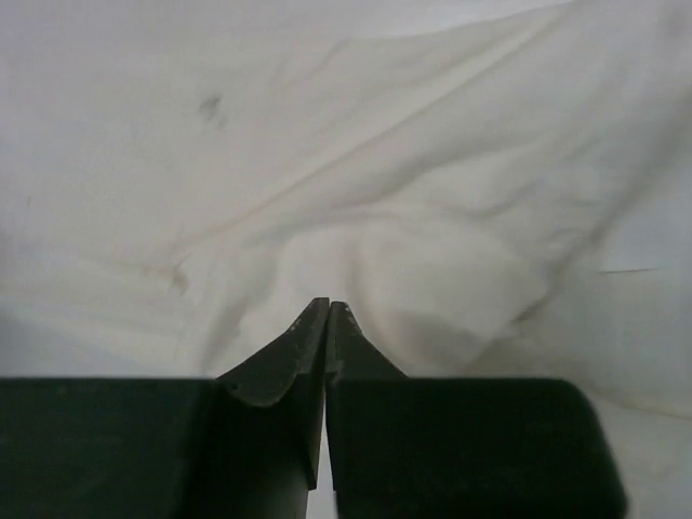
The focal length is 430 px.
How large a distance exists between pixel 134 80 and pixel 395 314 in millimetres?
235

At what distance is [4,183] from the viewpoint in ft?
1.235

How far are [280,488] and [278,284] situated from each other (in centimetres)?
20.1

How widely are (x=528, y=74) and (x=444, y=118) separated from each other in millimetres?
39

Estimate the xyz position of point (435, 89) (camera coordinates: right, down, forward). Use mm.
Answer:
(42, -84, 201)

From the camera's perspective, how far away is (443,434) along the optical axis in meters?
0.033

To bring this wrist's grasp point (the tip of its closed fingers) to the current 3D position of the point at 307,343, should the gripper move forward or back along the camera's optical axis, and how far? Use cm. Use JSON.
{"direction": "back", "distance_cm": 4.6}

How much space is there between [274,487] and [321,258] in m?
0.187

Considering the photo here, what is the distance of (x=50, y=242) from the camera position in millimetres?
362

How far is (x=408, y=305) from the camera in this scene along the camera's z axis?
0.742 ft

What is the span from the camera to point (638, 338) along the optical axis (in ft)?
0.599

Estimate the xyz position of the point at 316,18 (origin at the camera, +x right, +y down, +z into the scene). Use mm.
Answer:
(-16, -130, 221)

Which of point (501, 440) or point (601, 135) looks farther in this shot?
point (601, 135)

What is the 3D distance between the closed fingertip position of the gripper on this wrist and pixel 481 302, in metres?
0.094

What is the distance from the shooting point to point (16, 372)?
0.429 meters

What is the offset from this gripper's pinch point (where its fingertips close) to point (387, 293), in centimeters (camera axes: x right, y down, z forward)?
(2.9, -0.2, 8.1)

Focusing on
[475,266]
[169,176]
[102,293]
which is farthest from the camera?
[102,293]

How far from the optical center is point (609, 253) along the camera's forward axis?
18.2 centimetres

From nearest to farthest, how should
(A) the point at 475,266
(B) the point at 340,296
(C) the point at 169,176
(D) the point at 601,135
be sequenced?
1. (D) the point at 601,135
2. (A) the point at 475,266
3. (B) the point at 340,296
4. (C) the point at 169,176

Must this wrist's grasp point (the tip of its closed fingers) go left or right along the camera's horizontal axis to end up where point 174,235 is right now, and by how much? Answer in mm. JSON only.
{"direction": "left", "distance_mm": 113}

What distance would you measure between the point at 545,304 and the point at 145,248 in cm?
26.7

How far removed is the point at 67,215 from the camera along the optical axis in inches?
13.54

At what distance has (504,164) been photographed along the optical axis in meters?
0.194

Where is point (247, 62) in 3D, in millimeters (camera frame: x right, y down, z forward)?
(-58, -118, 244)

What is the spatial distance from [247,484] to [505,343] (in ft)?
0.606

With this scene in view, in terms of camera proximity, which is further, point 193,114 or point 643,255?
point 193,114

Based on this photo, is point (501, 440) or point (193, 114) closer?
point (501, 440)
